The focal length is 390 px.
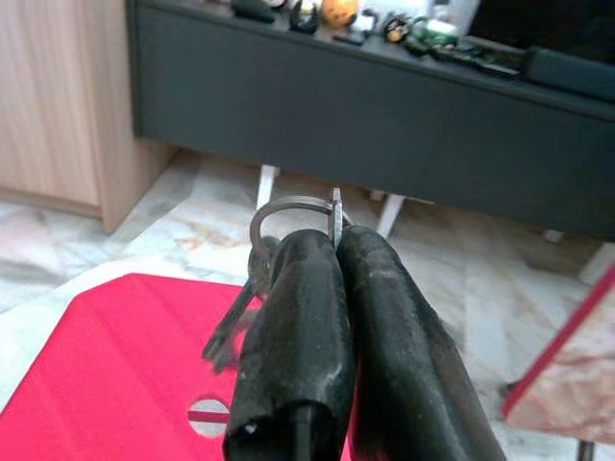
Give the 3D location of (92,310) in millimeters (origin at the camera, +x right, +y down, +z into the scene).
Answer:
(-178, 73, 319)

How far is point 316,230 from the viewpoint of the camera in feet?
0.293

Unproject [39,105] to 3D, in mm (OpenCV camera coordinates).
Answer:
(-559, -247, 805)

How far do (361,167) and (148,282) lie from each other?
0.746 metres

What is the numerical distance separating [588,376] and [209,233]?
869mm

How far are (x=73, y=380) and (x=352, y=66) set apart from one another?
2.660 feet

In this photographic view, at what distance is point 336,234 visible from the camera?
0.306 ft

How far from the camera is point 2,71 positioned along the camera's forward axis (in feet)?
2.535

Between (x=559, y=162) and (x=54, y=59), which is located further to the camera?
(x=559, y=162)

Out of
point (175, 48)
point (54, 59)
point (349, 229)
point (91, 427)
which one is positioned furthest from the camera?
point (175, 48)

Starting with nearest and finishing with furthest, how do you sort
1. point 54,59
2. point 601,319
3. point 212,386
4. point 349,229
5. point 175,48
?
point 349,229
point 212,386
point 601,319
point 54,59
point 175,48

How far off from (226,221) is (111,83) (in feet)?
1.482

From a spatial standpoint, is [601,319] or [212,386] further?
[601,319]

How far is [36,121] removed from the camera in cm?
82.6

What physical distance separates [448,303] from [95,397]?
0.941m

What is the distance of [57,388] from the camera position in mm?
264

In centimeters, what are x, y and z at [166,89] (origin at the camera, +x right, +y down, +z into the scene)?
(-33.7, -32.2, 92.8)

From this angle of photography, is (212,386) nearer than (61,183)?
Yes

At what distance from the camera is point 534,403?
500 millimetres

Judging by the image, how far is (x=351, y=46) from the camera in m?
0.870

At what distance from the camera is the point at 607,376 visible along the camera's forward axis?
46.7 cm

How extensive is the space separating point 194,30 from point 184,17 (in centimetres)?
3.0

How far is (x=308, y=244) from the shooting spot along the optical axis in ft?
0.259
